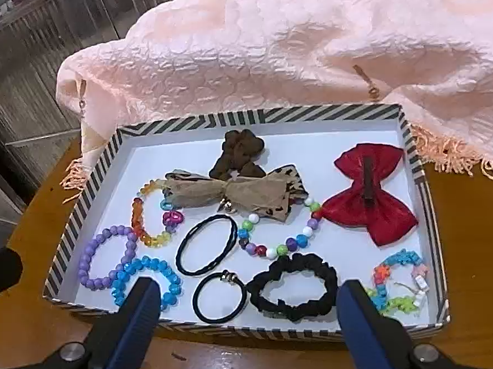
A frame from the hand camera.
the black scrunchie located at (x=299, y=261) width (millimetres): 68
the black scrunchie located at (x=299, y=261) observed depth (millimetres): 264
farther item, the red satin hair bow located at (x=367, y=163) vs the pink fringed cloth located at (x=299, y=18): pink fringed cloth
